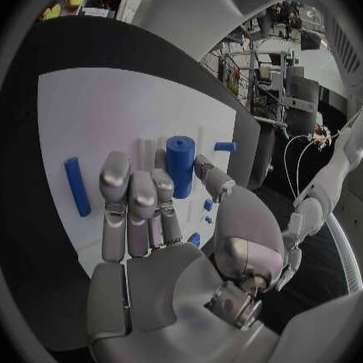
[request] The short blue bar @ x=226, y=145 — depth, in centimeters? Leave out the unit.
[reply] 21
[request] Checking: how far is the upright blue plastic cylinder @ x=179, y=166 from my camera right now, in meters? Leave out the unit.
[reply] 0.12
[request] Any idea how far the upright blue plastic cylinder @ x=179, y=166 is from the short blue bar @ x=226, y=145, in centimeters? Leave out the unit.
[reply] 14
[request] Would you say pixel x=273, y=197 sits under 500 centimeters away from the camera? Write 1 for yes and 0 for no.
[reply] 1
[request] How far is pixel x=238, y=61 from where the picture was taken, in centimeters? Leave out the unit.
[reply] 141
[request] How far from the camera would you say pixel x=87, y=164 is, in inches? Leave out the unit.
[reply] 4
